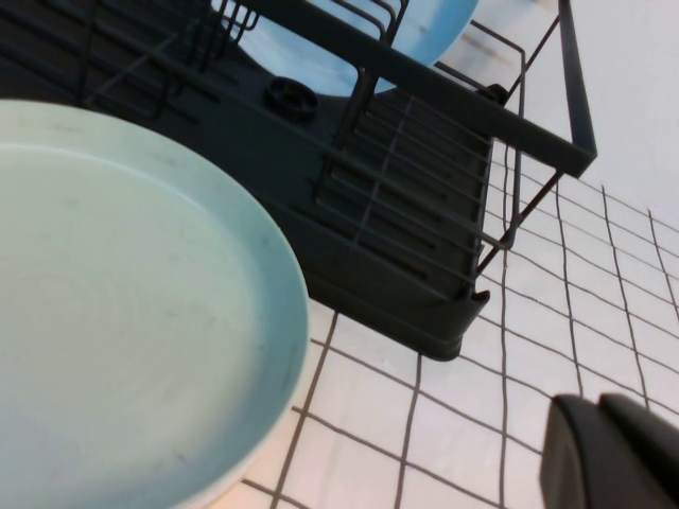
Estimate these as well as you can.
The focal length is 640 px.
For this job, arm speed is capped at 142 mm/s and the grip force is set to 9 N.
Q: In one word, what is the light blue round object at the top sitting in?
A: Rack
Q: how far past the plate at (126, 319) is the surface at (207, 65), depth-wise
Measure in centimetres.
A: 16.9
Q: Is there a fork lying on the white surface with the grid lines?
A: No, there is no fork on that surface.
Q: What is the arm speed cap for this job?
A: 142 mm/s
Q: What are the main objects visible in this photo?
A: Two plates, a black rack, gripper tips
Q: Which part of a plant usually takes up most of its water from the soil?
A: The roots
